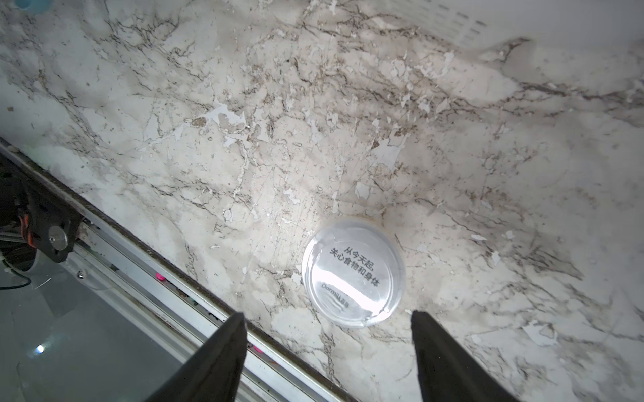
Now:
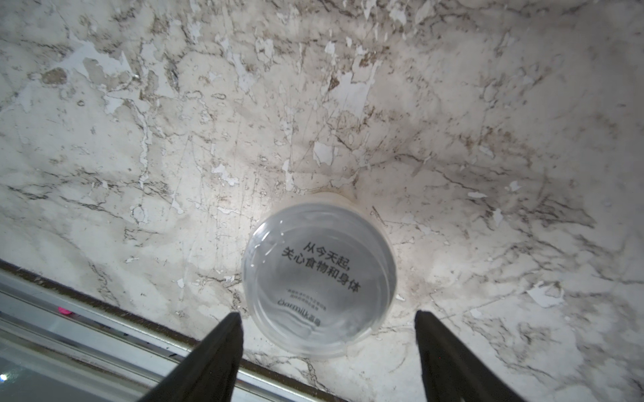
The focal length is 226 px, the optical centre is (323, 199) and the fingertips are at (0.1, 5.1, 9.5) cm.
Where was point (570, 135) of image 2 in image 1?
[555, 201]
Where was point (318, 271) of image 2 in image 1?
[352, 268]
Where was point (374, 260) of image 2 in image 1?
[391, 269]
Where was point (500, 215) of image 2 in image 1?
[498, 256]
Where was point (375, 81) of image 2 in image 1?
[404, 146]
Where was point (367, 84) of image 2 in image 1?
[398, 147]
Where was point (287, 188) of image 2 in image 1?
[333, 211]
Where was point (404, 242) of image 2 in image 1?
[418, 266]
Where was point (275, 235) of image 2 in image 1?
[326, 238]
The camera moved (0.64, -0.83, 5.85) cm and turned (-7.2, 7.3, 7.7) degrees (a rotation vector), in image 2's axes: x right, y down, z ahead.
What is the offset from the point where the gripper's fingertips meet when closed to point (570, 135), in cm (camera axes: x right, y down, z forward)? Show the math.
In image 1: (555, 201)
Lens distortion: small
With the camera's turn undone = (555, 201) rotated by (7.2, -7.3, -7.7) degrees = (502, 147)
Disparity in x = 502 - 570 = -68 px
Pixels from centre = 502 - 323 = 179 px
Depth = (focal length * move right - pixels from centre * move ahead) / disparity = (226 * 0.64 - 179 * 5.85) / (-68) = (144.64 - 1047.15) / (-68) = -902.51 / (-68) = 13.3 cm
Right of the camera ~ 14.6 cm
Down from the camera ~ -3.5 cm
Offset = (right, down, depth) - fingertips = (14.6, -3.5, 13.3) - (0.1, 5.1, 9.5) = (14.5, -8.6, 3.8) cm
Between the fingers? no
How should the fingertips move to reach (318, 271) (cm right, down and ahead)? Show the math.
In image 1: (352, 268)
Lens distortion: small
With the camera's turn undone = (352, 268) rotated by (7.2, -7.3, -7.7) degrees = (329, 235)
Disparity in y = 235 - 271 = -36 px
Pixels from centre = 235 - 199 = 36 px
Depth = (focal length * move down - pixels from centre * move ahead) / disparity = (226 * (-0.83) - 36 * 5.85) / (-36) = (-187.58 - 210.6) / (-36) = -398.18 / (-36) = 11.1 cm
Right of the camera ~ -0.2 cm
Down from the camera ~ 3.3 cm
Offset = (right, down, depth) - fingertips = (-0.2, 3.3, 11.1) - (0.1, 5.1, 9.5) = (-0.3, -1.8, 1.6) cm
Between the fingers? no
